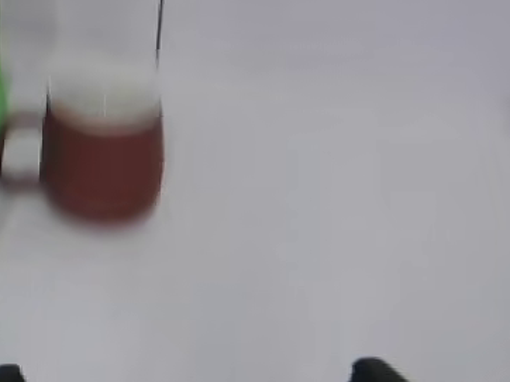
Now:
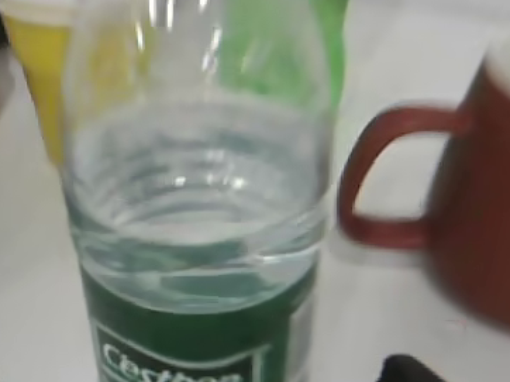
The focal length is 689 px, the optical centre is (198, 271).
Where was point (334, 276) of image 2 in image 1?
out of view
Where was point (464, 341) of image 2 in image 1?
[56, 229]
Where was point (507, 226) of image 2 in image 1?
[63, 174]
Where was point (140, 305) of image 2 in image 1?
out of view
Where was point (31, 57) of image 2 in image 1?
out of view
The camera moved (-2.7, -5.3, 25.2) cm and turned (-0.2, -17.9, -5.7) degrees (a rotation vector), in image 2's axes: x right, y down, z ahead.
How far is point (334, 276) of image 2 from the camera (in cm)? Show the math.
Match in image 1: out of view, so can't triangulate
Estimated depth ~ 23.3 cm
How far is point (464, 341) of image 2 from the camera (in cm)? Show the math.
Match in image 1: (56, 229)
Lens distortion: small
Without the rotation = (56, 229) rotated by (0.2, 17.9, 5.7) degrees = (278, 224)
Shift in x = 278 - 464 = -186 px
Pixels from centre = 278 - 198 = 80 px
Depth = (focal length * move right - pixels from centre * move ahead) / shift = (689 * (-2.7) - 80 * 25.2) / (-186) = (-1860.3 - 2016) / (-186) = -3876.3 / (-186) = 20.8 cm
